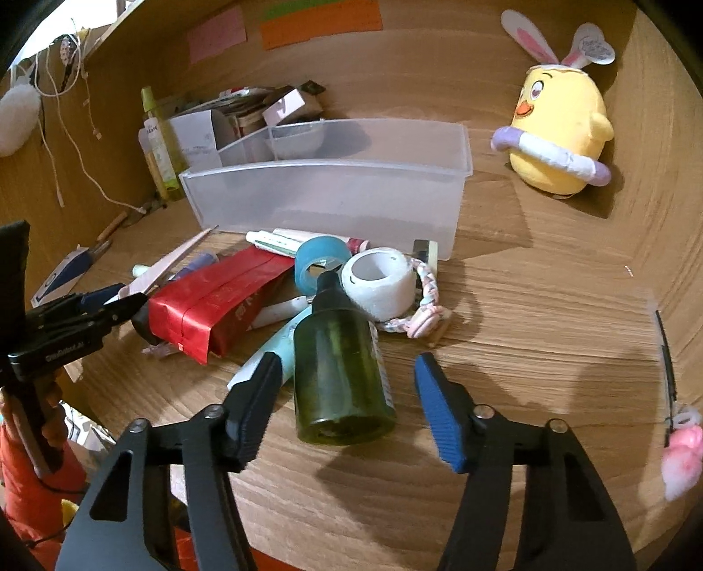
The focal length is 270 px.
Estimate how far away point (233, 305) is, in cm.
13.7
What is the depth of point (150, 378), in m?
0.146
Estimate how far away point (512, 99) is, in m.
0.273
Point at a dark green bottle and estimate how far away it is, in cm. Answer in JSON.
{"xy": [342, 391], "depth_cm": 8.9}
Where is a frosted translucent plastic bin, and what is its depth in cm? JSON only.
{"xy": [382, 181], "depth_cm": 16.3}
